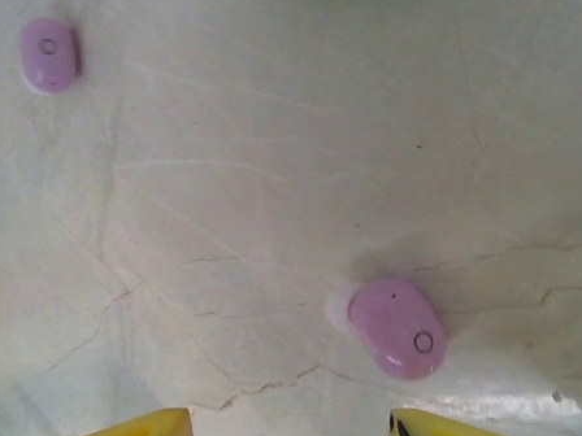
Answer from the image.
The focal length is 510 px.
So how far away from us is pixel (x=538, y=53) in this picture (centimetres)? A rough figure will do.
Around 8 cm.

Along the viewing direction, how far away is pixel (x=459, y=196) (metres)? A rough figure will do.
Around 0.10 m.

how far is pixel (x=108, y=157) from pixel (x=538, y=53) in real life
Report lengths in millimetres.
Around 128 mm.

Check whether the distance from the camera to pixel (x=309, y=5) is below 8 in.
Yes.

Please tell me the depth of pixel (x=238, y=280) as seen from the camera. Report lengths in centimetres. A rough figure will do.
Around 14 cm.

